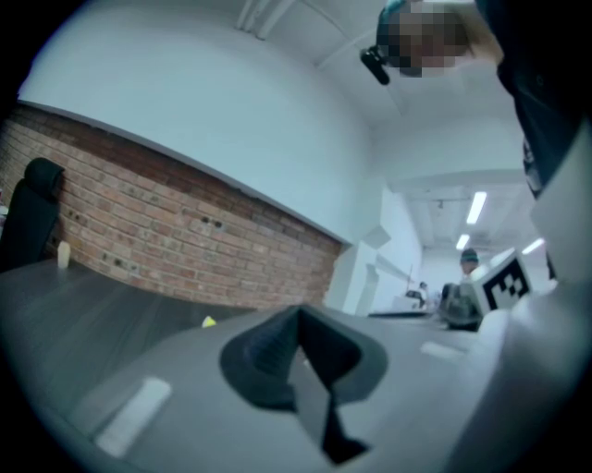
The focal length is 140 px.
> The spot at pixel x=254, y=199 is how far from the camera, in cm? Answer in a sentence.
It's 79 cm away.
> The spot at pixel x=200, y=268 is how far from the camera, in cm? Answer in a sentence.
It's 62 cm away.
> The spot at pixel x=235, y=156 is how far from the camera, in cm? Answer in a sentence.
It's 58 cm away.
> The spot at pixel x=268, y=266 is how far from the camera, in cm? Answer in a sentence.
It's 86 cm away.
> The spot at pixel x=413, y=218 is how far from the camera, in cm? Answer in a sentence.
It's 295 cm away.
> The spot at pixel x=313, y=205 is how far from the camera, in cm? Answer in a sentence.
It's 88 cm away.
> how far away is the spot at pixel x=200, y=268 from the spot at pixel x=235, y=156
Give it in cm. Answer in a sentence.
That's roughly 58 cm.
